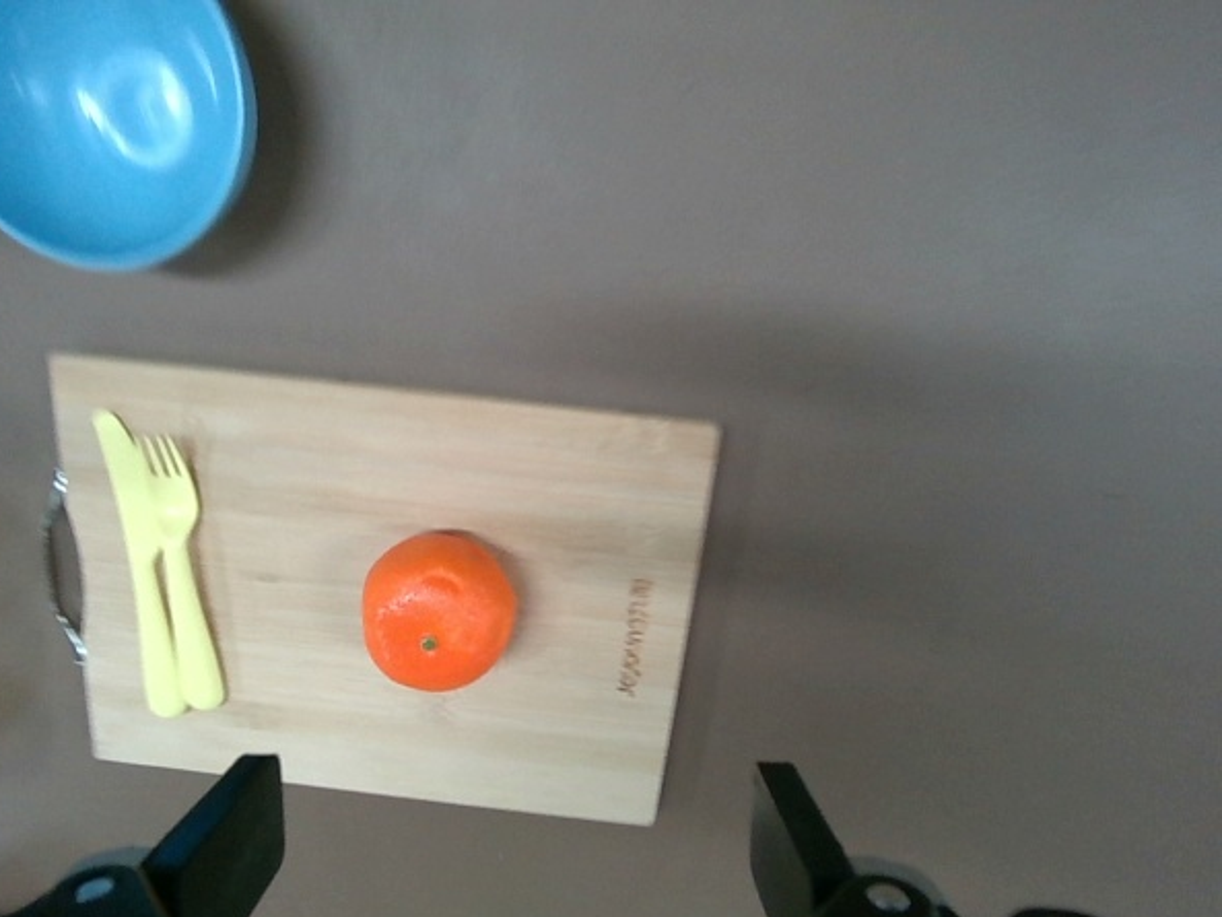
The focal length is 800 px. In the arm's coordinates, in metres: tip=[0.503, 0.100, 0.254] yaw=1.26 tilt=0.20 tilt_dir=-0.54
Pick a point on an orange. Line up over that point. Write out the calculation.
Orange: pixel (435, 596)
Going straight down, the gripper lands at: (570, 489)
Offset right in the image ≈ -0.059 m
Offset up in the image ≈ -0.035 m
Image right, in the arm's axes = (cos(yaw), sin(yaw)) = (cos(1.26), sin(1.26)) = (0.306, 0.952)
Image up, in the arm's axes = (-sin(yaw), cos(yaw)) = (-0.952, 0.306)
Move = offset right × image right + offset up × image up = -0.059 × (0.306, 0.952) + (-0.035) × (-0.952, 0.306) = (0.015, -0.067) m
Goal = tip + move = (0.503, 0.100) + (0.015, -0.067) = (0.518, 0.033) m
Length of the move = √(0.015² + (-0.067)²) = 0.069 m
Already lined up (within 0.02 m)? 0.069 ≥ 0.02, so no
